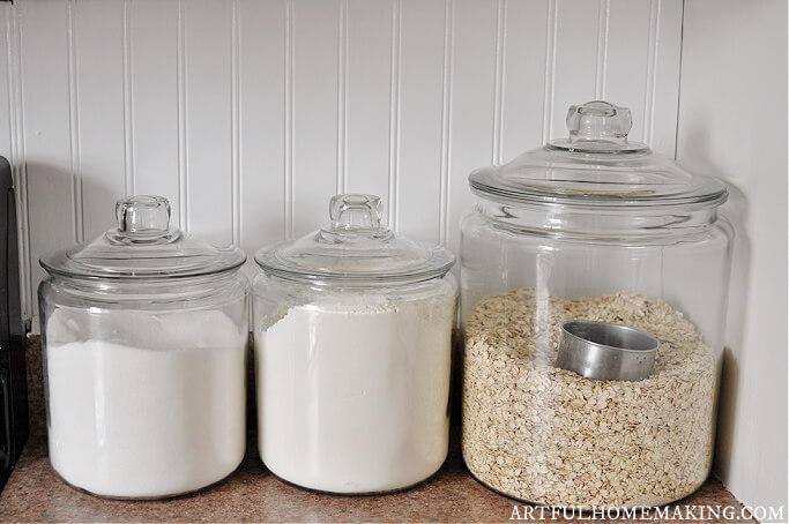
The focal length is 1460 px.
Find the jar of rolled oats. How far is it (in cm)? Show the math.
Position in the image: (598, 275)
Opposite edges: (585, 507), (602, 102)
Apparent size = sqrt((602 - 585)^2 + (507 - 102)^2) = 405 px
Real size: about 35.1 cm
Depth = focal length * real size / apparent size = 1460 * 35.1 / 405 = 126.5 cm
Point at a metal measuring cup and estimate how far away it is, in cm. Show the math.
Position in the image: (607, 351)
Opposite edges: (559, 344), (654, 357)
Apparent size = sqrt((654 - 559)^2 + (357 - 344)^2) = 96 px
Real size: about 8.0 cm
Depth = focal length * real size / apparent size = 1460 * 8.0 / 96 = 121.7 cm
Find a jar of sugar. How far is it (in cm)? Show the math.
Position in the image: (144, 358)
Opposite edges: (144, 196), (144, 496)
Apparent size = 496 - 196 = 300 px
Real size: about 25.8 cm
Depth = focal length * real size / apparent size = 1460 * 25.8 / 300 = 125.6 cm
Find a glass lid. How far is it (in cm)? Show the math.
Position in the image: (596, 170)
Opposite edges: (476, 170), (723, 184)
Apparent size = sqrt((723 - 476)^2 + (184 - 170)^2) = 247 px
Real size: about 21.4 cm
Depth = focal length * real size / apparent size = 1460 * 21.4 / 247 = 126.5 cm
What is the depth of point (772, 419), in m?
1.215
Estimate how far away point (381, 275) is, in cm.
124.0
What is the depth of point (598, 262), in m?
1.274
